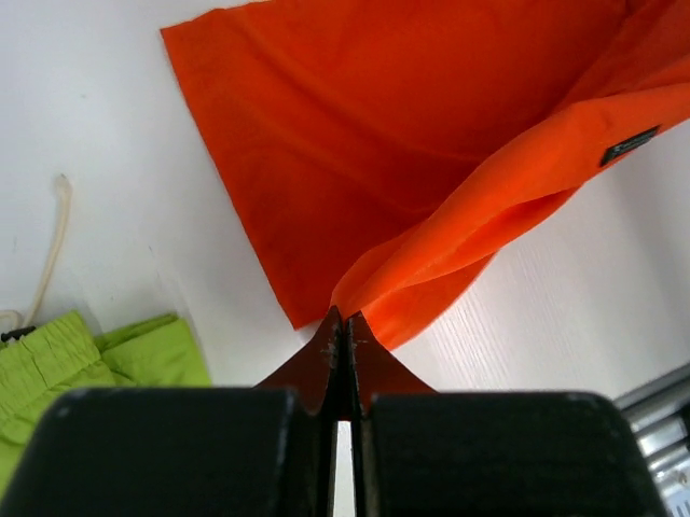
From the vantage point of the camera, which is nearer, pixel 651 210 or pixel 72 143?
pixel 72 143

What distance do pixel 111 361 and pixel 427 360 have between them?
0.287 metres

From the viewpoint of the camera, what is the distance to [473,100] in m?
0.419

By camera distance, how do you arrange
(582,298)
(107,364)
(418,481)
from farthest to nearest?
1. (582,298)
2. (107,364)
3. (418,481)

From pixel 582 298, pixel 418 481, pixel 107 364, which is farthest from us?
pixel 582 298

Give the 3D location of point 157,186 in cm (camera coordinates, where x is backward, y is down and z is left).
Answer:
(-38.3, -6.5, 17.5)

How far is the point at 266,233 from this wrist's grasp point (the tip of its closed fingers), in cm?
25.8

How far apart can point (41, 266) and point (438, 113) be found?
1.293 ft

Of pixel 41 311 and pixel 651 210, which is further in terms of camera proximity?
pixel 651 210

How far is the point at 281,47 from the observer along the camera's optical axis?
1.282 feet

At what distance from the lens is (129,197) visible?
37.9 cm

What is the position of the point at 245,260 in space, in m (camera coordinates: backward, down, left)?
(-0.393, 0.002, 0.097)

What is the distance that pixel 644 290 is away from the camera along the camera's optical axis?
1.485 ft

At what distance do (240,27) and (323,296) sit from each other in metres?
0.261

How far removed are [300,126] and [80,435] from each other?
393 millimetres

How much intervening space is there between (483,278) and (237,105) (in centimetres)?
29.3

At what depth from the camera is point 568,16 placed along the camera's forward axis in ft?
1.424

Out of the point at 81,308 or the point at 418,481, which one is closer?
the point at 418,481

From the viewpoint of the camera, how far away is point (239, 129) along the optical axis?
1.277 feet

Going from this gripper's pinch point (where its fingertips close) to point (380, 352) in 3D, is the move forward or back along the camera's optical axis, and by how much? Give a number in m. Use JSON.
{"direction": "back", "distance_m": 0.052}

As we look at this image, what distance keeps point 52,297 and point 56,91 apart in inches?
7.25

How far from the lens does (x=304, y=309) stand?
1.298ft

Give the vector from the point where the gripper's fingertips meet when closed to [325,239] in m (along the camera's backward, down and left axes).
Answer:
(-0.251, -0.035, 0.020)

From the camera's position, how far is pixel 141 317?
37.8 cm

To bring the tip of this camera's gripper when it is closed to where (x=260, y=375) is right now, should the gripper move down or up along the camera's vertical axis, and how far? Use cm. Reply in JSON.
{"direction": "down", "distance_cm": 9.3}

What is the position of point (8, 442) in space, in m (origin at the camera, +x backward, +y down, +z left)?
(-0.325, 0.146, 0.267)

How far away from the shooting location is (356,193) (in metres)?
0.405
